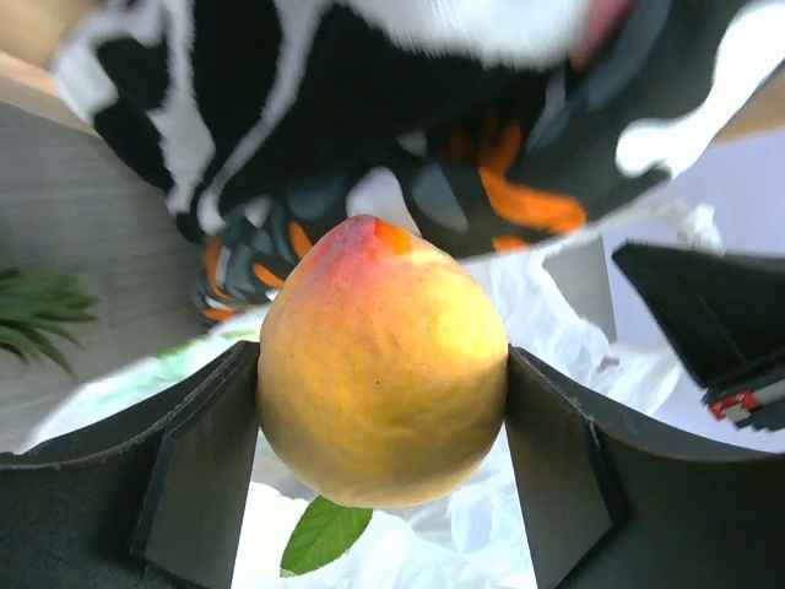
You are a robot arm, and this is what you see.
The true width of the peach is 2.8 inches.
